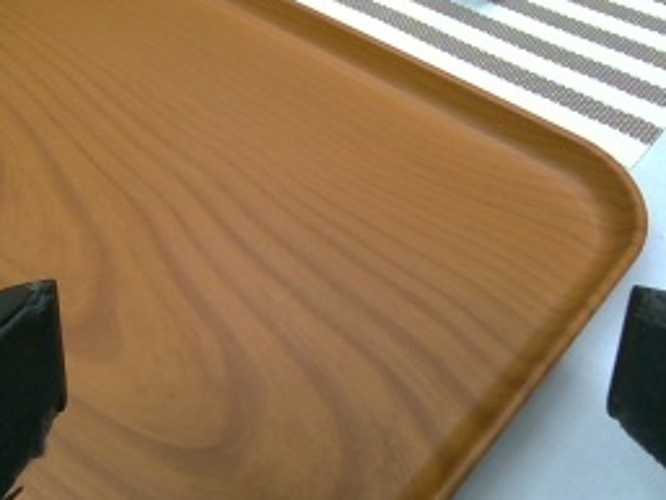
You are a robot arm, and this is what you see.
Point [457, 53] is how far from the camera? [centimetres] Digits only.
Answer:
23.8
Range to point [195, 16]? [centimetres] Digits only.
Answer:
24.7
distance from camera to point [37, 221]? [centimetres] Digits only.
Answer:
17.6
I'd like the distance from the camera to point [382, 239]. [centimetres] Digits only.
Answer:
17.3
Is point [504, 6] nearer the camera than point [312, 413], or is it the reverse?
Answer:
point [312, 413]
